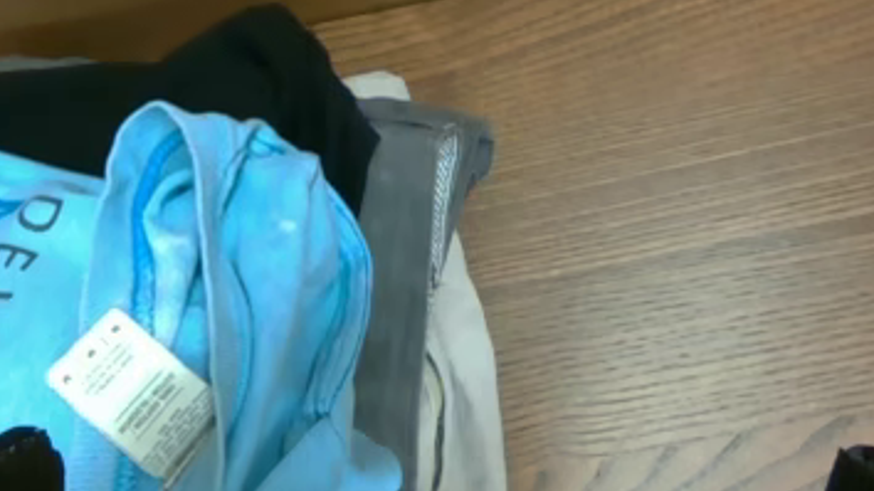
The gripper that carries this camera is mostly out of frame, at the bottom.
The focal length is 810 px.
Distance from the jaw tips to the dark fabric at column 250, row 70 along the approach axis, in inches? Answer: 8.8 inches.
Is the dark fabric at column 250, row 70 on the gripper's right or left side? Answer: Left.
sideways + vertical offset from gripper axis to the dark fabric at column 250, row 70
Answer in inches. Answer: Left 2.9 inches / down 0.8 inches.
